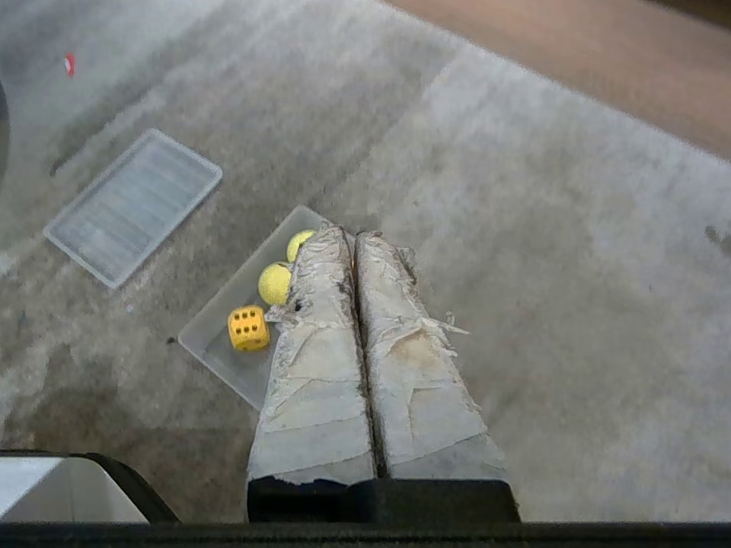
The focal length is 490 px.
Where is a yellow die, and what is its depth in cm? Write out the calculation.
Pixel: (247, 322)
Endpoints: (244, 307), (252, 350)
Size in the image = √((252 - 244)² + (350 - 307)²) = 44 px
True size ≈ 6.2 cm
Distance from the camera = focal length · true size / size in the image = 490 · 6.2 / 44 = 69.0 cm
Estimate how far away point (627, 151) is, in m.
0.825
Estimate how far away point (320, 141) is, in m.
0.876
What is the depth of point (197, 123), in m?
0.915
